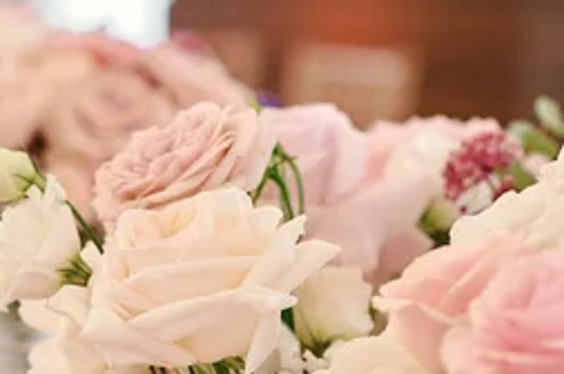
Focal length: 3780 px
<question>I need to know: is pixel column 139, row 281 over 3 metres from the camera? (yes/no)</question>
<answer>no</answer>
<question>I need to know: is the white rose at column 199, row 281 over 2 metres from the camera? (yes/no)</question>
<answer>no</answer>
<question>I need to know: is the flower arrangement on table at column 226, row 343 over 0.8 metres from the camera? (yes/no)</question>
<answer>yes</answer>
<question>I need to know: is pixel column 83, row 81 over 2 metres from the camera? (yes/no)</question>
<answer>no</answer>
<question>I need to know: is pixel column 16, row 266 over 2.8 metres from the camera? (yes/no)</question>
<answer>no</answer>
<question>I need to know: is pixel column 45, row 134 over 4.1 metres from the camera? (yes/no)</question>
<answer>no</answer>
